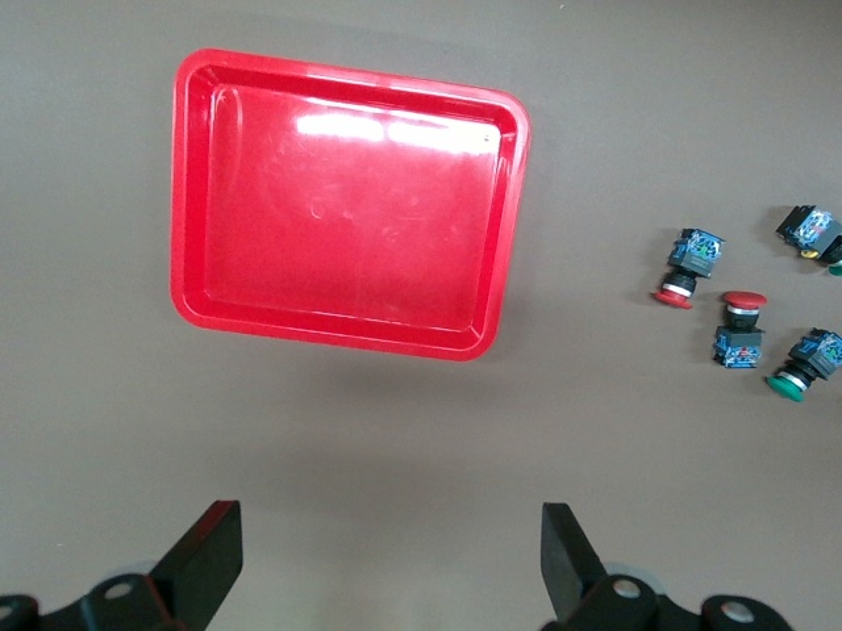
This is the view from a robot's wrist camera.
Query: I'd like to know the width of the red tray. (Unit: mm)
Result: 333 millimeters.
